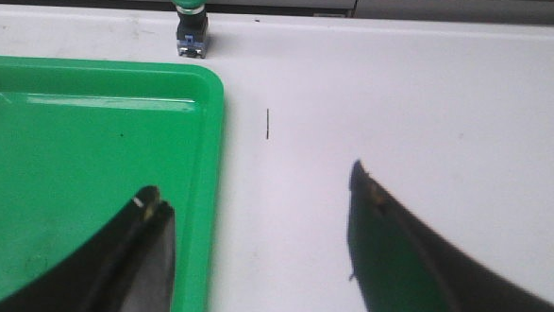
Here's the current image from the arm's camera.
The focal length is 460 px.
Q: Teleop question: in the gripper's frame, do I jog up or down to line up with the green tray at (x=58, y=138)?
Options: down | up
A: down
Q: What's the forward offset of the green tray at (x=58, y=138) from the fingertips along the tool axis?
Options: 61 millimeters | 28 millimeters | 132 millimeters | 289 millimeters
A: 289 millimeters
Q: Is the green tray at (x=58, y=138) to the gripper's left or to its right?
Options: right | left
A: left
